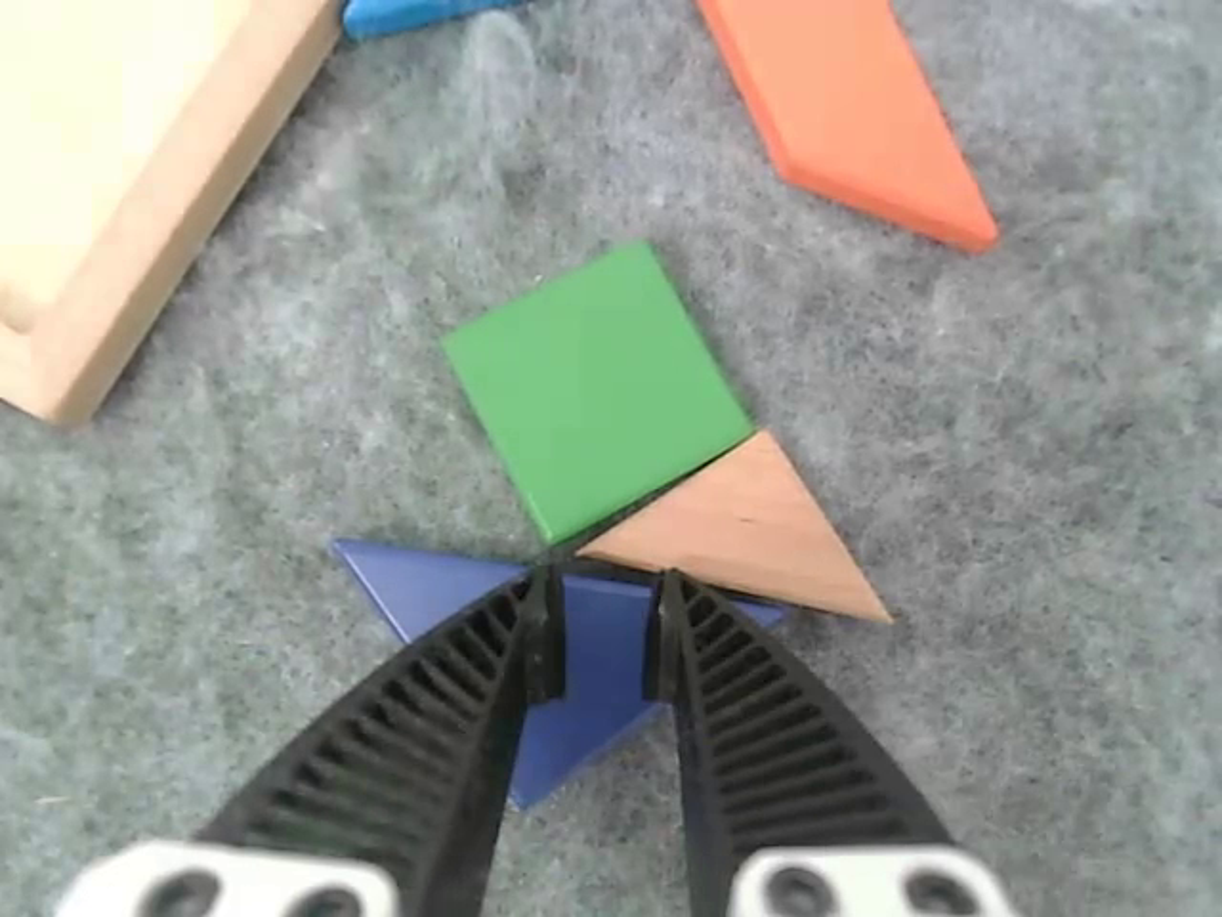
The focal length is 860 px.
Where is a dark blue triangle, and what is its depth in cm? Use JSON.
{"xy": [581, 696], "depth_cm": 12.9}
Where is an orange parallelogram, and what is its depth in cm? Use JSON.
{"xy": [842, 104], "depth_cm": 13.8}
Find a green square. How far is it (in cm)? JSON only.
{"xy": [596, 384], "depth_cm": 13.1}
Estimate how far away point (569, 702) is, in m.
0.13
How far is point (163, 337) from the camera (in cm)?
13.7
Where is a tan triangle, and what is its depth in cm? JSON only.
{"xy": [737, 537], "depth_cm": 13.0}
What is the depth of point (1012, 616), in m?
0.14
